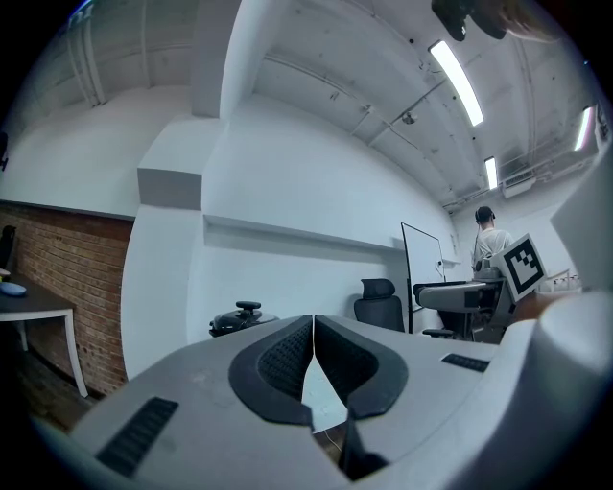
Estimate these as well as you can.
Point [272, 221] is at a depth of 86.9 centimetres.
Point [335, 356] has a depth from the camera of 7.9 centimetres.
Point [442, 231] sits 244.1 centimetres from the camera.
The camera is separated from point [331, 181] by 117.7 centimetres.
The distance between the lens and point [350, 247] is 131.0 centimetres.
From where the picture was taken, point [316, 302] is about 103.9 centimetres away.
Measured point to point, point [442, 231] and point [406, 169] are 162.4 centimetres apart.
